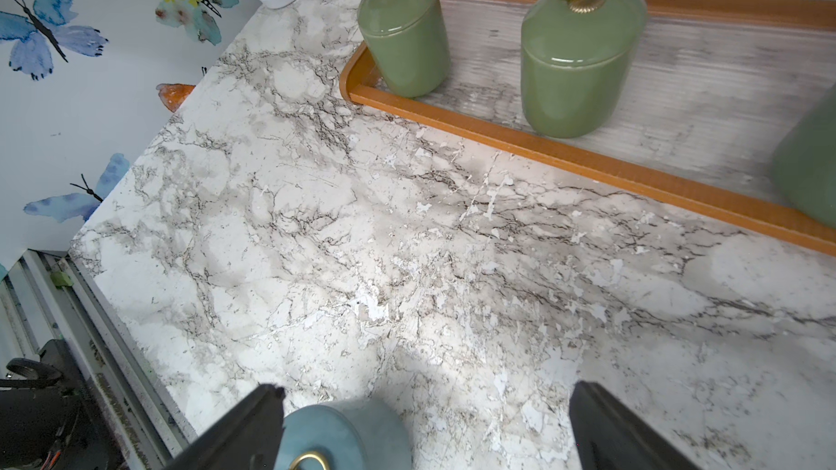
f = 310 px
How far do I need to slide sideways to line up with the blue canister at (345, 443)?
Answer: Left 4.4 cm.
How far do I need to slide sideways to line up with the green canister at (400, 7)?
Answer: Left 2.3 cm.
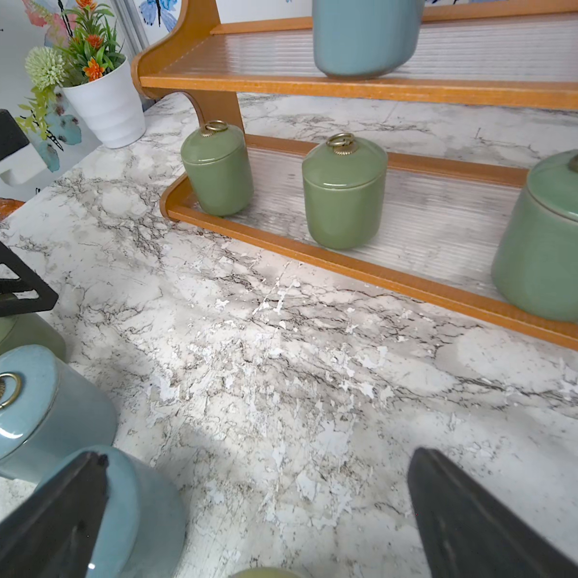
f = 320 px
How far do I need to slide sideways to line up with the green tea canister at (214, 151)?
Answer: Left 4.5 cm.
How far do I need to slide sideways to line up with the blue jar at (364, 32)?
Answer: Right 6.7 cm.
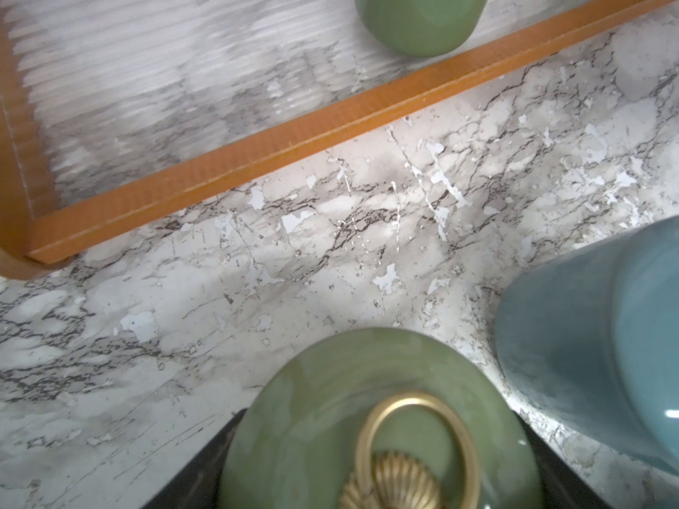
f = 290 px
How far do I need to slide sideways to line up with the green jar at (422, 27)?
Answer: Right 2.6 cm.
